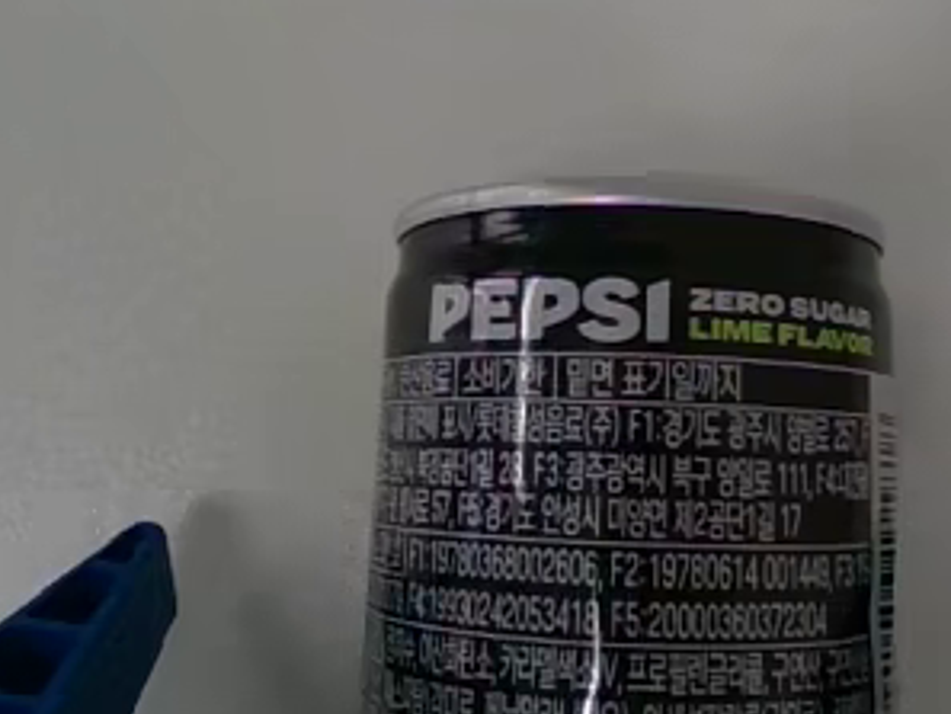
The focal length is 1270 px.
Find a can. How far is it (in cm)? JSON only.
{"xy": [642, 664], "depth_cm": 10.1}
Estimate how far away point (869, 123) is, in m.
0.17
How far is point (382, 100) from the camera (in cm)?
16.3
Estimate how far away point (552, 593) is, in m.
0.10
